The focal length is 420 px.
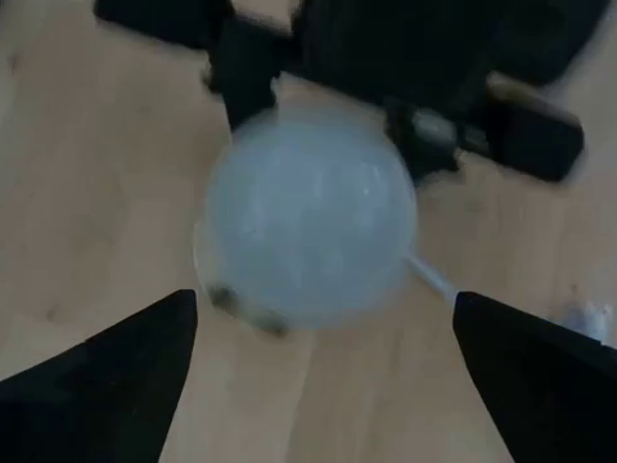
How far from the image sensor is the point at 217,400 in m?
0.232

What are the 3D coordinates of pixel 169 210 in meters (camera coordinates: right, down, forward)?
(-0.082, -0.013, 0.242)

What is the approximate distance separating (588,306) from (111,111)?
311 millimetres

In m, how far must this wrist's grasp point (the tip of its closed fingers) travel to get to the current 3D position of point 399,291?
0.149

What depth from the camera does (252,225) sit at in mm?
100

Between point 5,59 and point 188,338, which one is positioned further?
point 5,59

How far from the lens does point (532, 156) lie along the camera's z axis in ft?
0.527

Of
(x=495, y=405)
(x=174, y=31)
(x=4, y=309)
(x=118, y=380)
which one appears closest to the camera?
(x=118, y=380)

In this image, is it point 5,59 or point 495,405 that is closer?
point 495,405

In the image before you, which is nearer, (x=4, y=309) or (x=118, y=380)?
(x=118, y=380)

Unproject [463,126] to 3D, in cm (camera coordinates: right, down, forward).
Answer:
(6.1, -4.2, 16.9)

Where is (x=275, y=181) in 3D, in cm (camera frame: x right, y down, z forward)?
(-0.8, -1.2, 9.9)

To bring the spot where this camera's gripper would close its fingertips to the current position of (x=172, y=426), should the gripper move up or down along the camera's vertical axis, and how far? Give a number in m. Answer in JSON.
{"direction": "down", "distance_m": 0.089}

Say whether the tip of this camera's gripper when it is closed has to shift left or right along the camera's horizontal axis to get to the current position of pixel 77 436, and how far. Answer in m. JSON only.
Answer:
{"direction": "left", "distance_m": 0.037}

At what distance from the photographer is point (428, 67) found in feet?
0.344

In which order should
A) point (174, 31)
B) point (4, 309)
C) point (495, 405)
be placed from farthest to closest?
point (4, 309), point (174, 31), point (495, 405)

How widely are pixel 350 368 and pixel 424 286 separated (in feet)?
0.214

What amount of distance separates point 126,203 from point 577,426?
23.2cm

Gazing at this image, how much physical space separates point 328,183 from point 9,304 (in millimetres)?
222

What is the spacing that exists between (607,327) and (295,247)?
24.8 centimetres

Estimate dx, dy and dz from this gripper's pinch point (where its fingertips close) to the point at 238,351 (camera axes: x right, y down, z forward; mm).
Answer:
(-44, 49, 127)

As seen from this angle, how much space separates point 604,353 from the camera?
0.075m

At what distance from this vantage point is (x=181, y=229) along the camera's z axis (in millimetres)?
242

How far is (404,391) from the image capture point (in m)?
0.242

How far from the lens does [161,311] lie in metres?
0.089

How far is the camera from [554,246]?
0.263m

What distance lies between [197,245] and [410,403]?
0.153m
